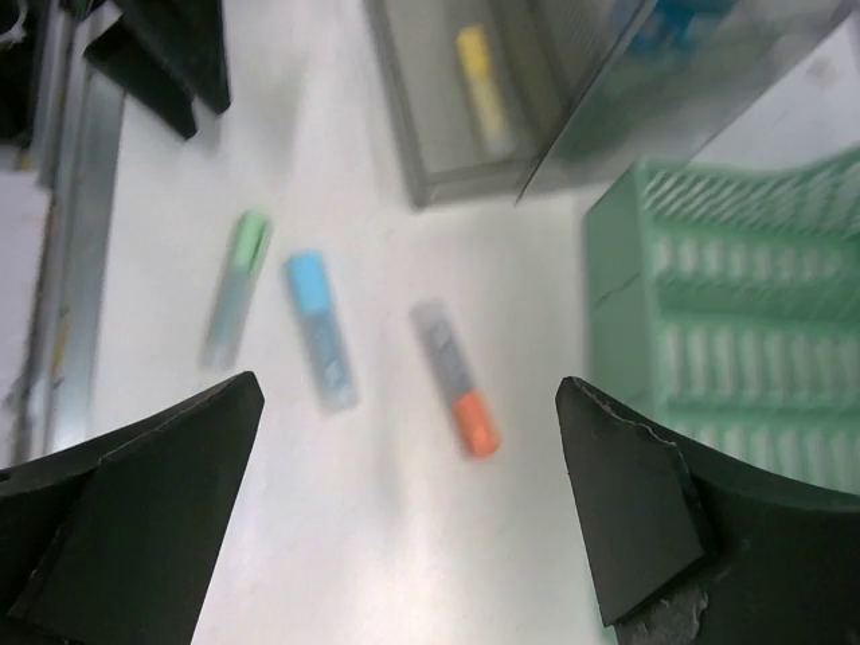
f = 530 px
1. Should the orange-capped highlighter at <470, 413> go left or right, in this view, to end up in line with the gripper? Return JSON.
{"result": "left"}
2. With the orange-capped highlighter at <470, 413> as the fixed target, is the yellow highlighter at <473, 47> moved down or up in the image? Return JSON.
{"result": "down"}
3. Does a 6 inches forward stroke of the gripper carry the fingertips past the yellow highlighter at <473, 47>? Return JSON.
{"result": false}
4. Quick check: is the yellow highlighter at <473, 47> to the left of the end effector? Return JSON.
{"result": false}
